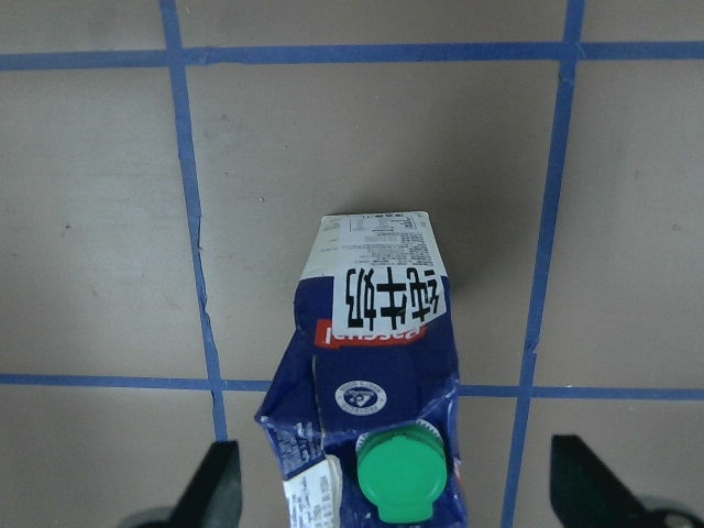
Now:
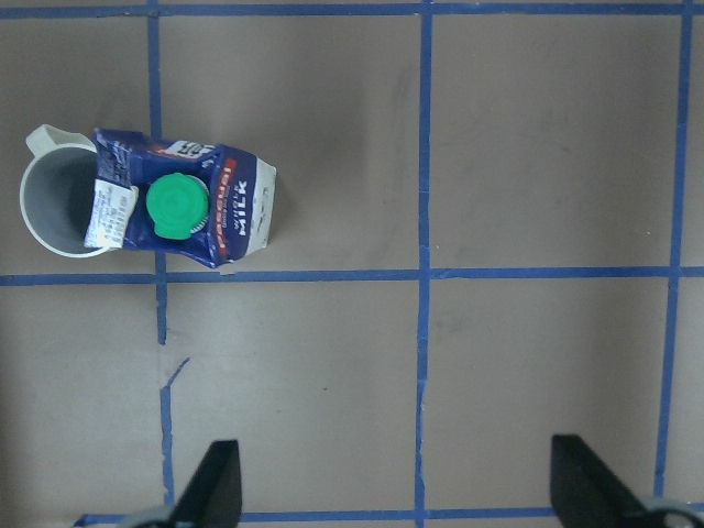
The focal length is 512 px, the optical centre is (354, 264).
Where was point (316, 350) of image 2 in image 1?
[44, 173]
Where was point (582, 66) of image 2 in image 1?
out of view
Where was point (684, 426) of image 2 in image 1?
[569, 289]
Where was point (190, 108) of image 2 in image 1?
out of view
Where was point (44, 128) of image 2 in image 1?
out of view
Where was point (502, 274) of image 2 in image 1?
[293, 56]
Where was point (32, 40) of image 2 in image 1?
out of view
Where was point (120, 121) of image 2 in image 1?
out of view
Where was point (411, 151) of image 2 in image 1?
out of view
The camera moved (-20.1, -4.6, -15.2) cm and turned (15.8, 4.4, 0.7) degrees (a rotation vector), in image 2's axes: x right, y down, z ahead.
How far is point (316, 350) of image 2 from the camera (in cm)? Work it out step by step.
In image 1: (44, 173)
Lens distortion: small
Without the rotation = (44, 173) rotated by (-15.8, -4.4, -0.7) degrees = (-9, 319)
Disparity in x = -9 - 316 = -325 px
Pixels from centre = -9 - 354 = -363 px
Depth = (focal length * move right - pixels from centre * move ahead) / disparity = (512 * (-20.1) - (-363) * (-15.2)) / (-325) = (-10291.2 - 5517.6) / (-325) = -15808.8 / (-325) = 48.6 cm
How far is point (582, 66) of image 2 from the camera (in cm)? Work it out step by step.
In image 1: out of view, so can't triangulate
Depth: about 45.9 cm
